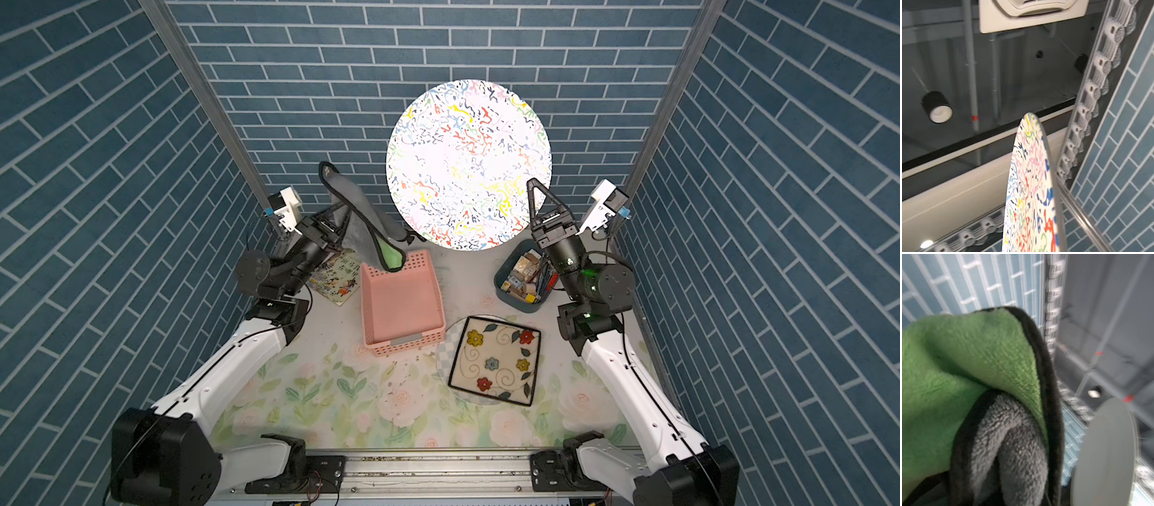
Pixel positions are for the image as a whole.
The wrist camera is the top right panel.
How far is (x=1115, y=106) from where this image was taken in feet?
2.12

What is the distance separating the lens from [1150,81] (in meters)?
0.54

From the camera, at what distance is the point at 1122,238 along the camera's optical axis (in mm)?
768

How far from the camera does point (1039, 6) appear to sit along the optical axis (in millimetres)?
1806

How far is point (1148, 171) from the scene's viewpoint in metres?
0.61

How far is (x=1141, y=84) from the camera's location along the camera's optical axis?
565 mm

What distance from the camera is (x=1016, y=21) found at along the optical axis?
1.83 metres

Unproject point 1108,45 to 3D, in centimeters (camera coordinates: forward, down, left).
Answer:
(61.0, -17.6, -19.6)

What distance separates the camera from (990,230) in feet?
2.78

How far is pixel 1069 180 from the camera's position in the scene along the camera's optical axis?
3.032ft
